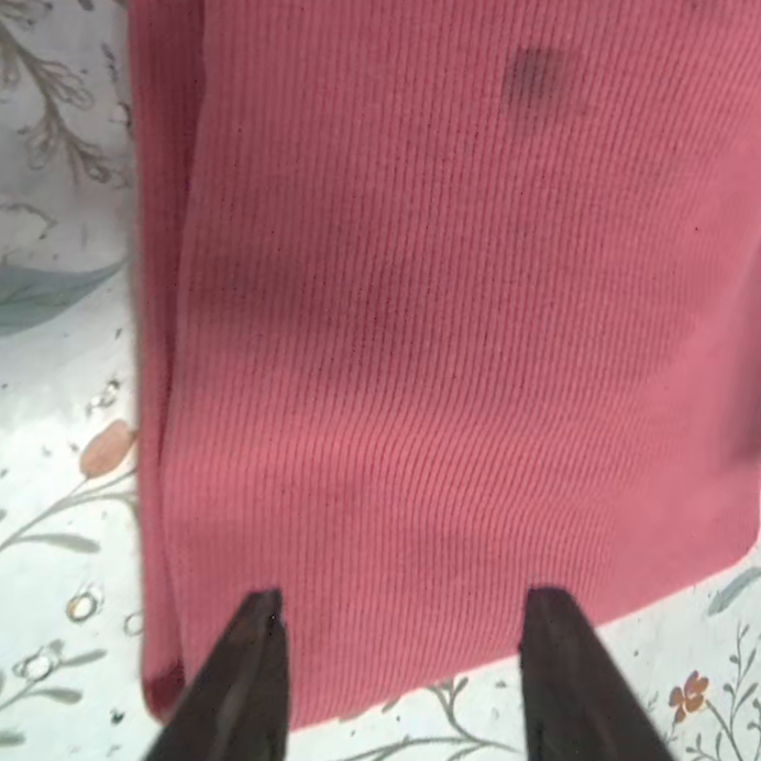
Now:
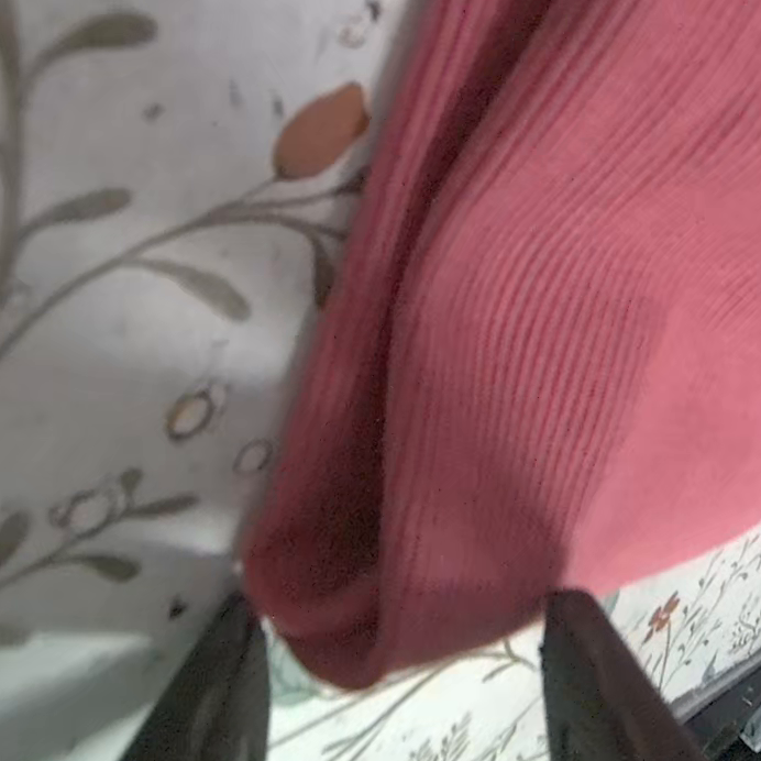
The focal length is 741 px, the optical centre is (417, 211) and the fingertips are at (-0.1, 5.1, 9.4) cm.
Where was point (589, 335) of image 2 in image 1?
[305, 512]
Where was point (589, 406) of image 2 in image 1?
[317, 556]
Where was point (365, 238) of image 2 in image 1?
[146, 497]
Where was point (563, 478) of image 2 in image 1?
[312, 606]
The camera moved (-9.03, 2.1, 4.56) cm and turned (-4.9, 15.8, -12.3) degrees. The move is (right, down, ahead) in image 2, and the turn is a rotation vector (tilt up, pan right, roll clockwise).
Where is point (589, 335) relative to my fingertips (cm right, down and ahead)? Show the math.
Same point in image 1: (305, 512)
Lens distortion: small
Without the rotation = (305, 512) rotated by (4.9, -15.8, 12.3) degrees = (28, 410)
Shift in x = 28 - 589 = -561 px
Pixels from centre = 28 - 417 = -389 px
Depth = (focal length · move right - pixels from centre · move ahead) / shift = (741 · (-9.03) - (-389) · 4.56) / (-561) = (-6691.23 - (-1773.84)) / (-561) = -4917.39 / (-561) = 8.8 cm
Right of the camera = (x - centre x) · depth / focal length = (589 - 417) · 8.8 / 741 = 2.0 cm
Down from the camera = (y - centre y) · depth / focal length = (335 - 211) · 8.8 / 741 = 1.5 cm
From the fingertips = (right, down, depth) - fingertips = (2.0, 1.5, 8.8) - (-0.1, 5.1, 9.4) = (2.1, -3.6, -0.6) cm
Between the fingers? no
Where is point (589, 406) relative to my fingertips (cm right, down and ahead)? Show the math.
Same point in image 1: (317, 556)
Lens distortion: small
Without the rotation = (317, 556) rotated by (4.9, -15.8, 12.3) degrees = (33, 456)
Shift in x = 33 - 589 = -556 px
Pixels from centre = 33 - 417 = -384 px
Depth = (focal length · move right - pixels from centre · move ahead) / shift = (741 · (-9.03) - (-384) · 4.56) / (-556) = (-6691.23 - (-1751.04)) / (-556) = -4940.19 / (-556) = 8.9 cm
Right of the camera = (x - centre x) · depth / focal length = (589 - 417) · 8.9 / 741 = 2.1 cm
Down from the camera = (y - centre y) · depth / focal length = (406 - 211) · 8.9 / 741 = 2.3 cm
From the fingertips = (right, down, depth) - fingertips = (2.1, 2.3, 8.9) - (-0.1, 5.1, 9.4) = (2.2, -2.8, -0.5) cm
Between the fingers? no
